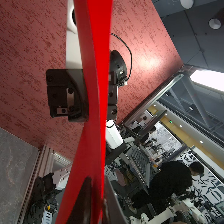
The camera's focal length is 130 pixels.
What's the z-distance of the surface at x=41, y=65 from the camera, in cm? 57.8 centimetres.
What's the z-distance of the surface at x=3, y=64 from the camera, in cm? 52.8 centimetres.
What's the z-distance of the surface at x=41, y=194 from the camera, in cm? 46.9 centimetres.
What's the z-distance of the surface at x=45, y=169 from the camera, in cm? 65.9 centimetres.
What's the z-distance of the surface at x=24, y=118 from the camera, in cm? 66.3 centimetres.
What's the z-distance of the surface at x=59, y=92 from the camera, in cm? 16.8 centimetres.
